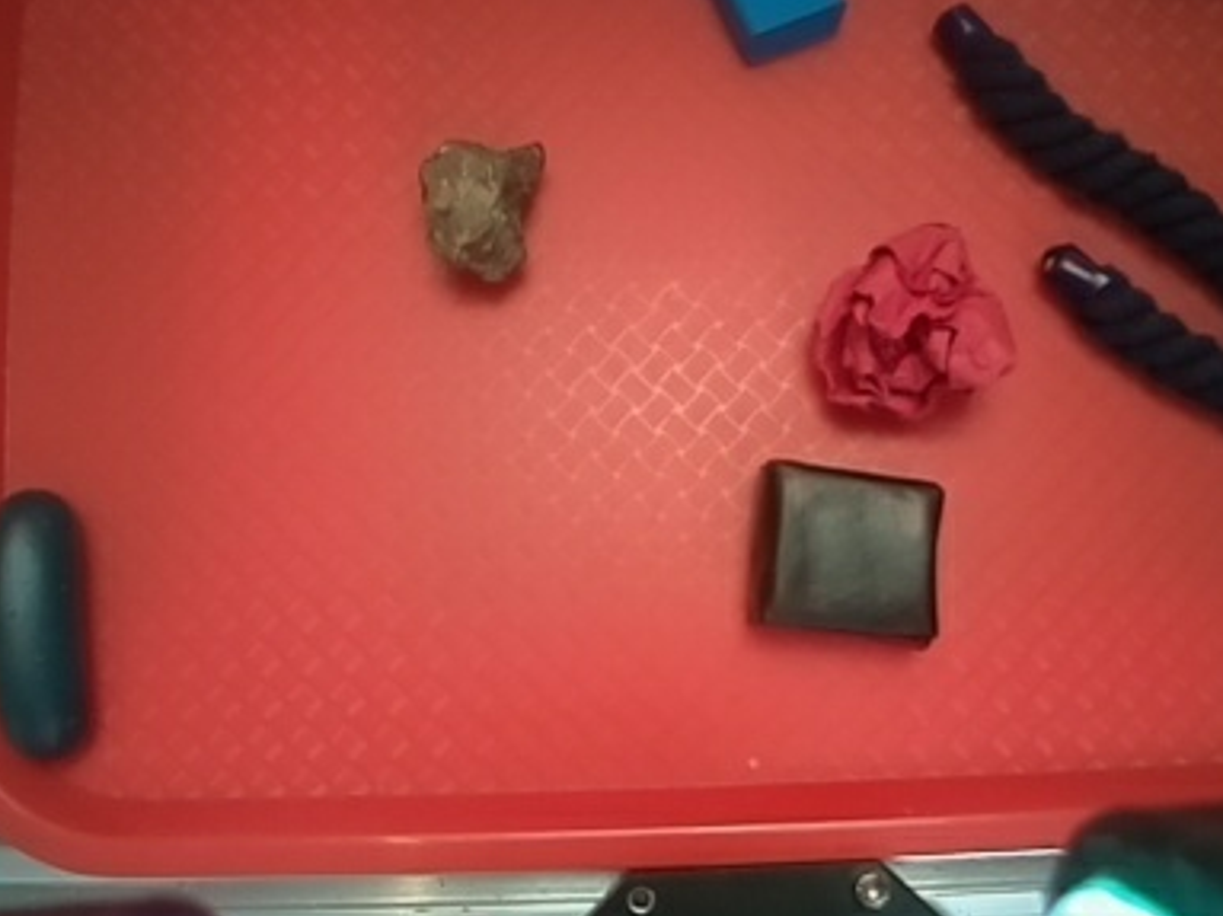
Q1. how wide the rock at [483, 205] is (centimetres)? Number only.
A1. 2.8

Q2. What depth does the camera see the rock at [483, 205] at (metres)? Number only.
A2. 0.260

